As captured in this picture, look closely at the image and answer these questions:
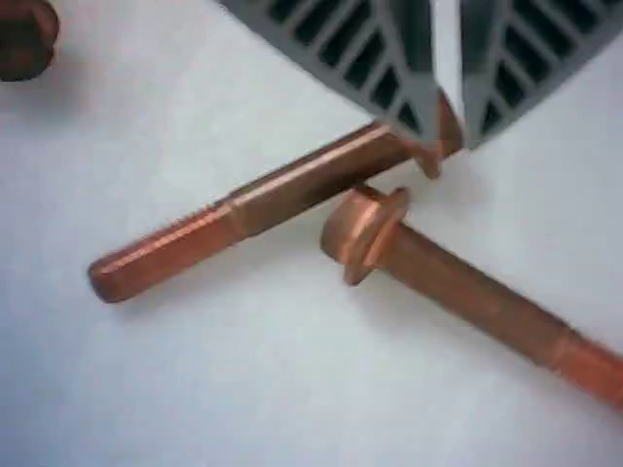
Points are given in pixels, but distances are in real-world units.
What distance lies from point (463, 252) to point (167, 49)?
14.7 cm

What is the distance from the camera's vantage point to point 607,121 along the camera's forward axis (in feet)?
0.560

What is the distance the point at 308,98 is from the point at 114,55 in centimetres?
7.2

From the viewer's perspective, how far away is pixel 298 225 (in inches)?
7.45

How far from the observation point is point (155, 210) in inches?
7.29

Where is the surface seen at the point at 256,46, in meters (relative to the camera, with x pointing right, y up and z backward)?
(-0.016, 0.066, -0.162)

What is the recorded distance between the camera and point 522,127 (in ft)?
0.565

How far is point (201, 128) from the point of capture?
0.571 feet

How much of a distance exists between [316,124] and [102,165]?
0.087m

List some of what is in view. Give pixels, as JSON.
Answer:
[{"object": "copper bolt", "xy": [244, 208]}]

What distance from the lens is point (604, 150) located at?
176mm

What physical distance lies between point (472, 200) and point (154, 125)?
5.22 inches

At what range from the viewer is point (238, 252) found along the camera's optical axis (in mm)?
196

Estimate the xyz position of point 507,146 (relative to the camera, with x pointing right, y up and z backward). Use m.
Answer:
(0.082, 0.032, -0.176)

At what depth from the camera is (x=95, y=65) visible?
16.3 centimetres
